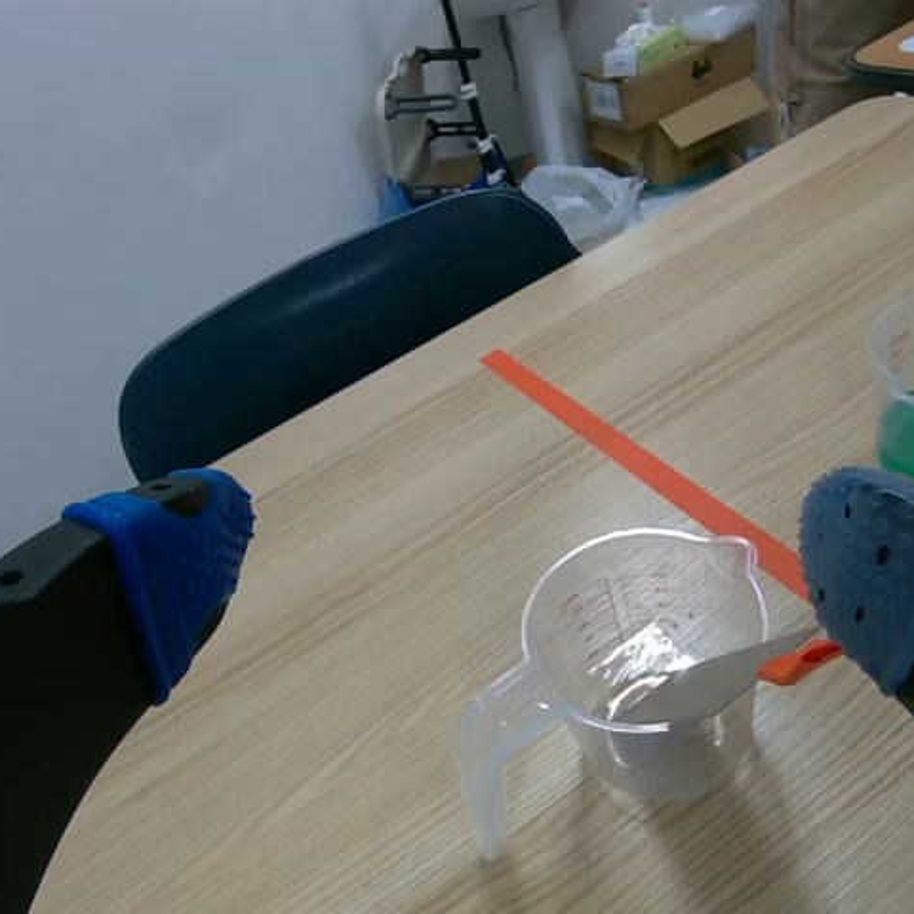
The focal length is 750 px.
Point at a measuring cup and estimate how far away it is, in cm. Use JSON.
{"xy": [640, 604], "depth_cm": 33.5}
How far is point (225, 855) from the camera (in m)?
0.352
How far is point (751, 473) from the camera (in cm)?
43.9
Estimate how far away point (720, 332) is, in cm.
54.7
